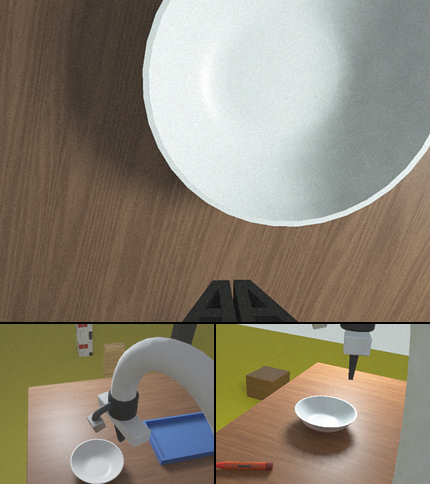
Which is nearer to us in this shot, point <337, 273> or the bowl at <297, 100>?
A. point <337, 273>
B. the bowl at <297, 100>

B. the bowl at <297, 100>

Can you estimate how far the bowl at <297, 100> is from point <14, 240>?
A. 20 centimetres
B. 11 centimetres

A. 20 centimetres

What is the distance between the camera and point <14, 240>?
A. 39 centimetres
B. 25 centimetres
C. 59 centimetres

B. 25 centimetres

